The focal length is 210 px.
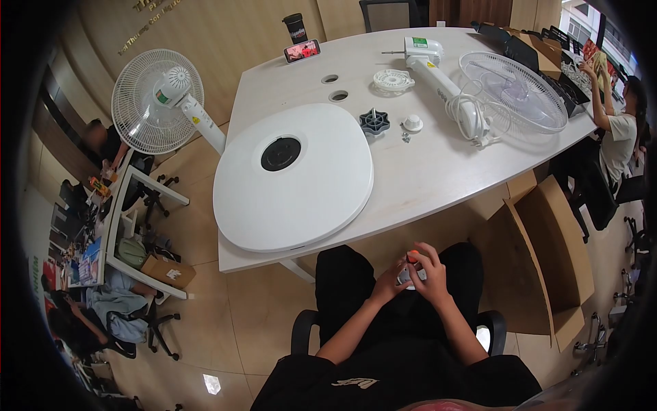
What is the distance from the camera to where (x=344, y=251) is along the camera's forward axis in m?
0.753

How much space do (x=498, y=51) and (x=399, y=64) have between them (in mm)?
698

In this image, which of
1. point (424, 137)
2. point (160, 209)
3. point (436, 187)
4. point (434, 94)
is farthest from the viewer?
point (160, 209)

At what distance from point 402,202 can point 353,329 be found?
1.107ft

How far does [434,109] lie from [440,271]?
1.374 feet

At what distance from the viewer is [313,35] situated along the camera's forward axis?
1.329 m

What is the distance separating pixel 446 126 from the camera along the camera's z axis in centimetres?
47.6

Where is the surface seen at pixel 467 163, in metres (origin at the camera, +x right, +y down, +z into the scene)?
(0.297, -0.063, 0.418)

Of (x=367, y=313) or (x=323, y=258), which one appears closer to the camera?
(x=367, y=313)

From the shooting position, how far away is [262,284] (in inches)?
42.79

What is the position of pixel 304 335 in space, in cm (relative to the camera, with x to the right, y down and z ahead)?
(-9.1, 38.3, 45.6)

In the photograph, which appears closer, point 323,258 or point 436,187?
point 436,187

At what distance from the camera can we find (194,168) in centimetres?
158.5

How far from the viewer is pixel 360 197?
39.8 cm

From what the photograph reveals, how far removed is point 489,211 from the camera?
85.9cm

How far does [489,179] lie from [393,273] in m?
0.369

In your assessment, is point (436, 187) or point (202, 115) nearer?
point (436, 187)

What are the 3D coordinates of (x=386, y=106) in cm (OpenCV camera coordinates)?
(13.3, -23.4, 54.4)

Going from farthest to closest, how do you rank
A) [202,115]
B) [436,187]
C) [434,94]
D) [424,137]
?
[202,115], [434,94], [424,137], [436,187]

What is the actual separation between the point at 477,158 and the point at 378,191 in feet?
0.849

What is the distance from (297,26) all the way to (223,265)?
2.961 feet

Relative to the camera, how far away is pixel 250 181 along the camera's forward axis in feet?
1.466

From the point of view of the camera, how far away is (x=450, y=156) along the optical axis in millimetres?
435
